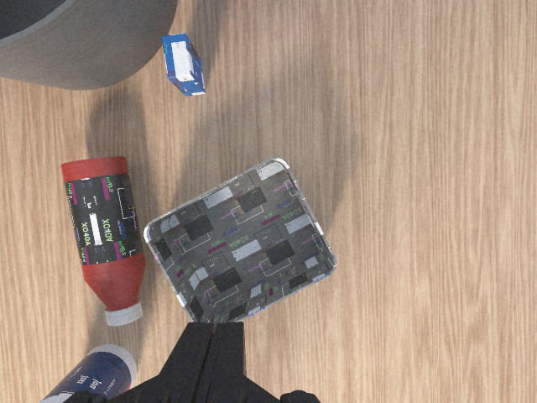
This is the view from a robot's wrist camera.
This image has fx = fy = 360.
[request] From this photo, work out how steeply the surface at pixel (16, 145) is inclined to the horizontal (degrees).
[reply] 0
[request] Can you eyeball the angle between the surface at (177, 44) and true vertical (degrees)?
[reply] 90
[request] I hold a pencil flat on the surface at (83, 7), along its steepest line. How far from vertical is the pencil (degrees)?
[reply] 3
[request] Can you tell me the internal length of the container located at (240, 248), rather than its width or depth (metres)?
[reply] 0.119
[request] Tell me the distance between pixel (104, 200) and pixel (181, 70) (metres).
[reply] 0.121
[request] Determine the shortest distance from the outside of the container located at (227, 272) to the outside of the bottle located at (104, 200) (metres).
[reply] 0.020
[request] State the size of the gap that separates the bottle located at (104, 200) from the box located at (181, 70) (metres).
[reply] 0.075
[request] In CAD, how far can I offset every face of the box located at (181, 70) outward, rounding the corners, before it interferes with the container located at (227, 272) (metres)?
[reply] 0.082
